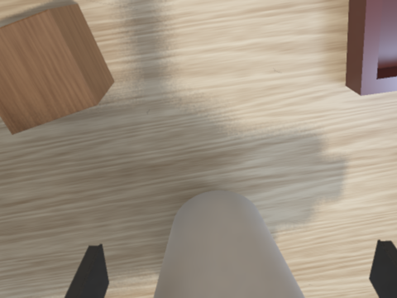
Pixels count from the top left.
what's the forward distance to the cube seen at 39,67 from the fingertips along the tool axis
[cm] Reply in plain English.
The remaining forward travel before the fingers are even with the cube seen at 39,67 is 2.2 centimetres.

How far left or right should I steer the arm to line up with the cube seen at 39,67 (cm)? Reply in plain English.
The left/right gap between the gripper fingers and the cube seen at 39,67 measures 7.3 centimetres left.

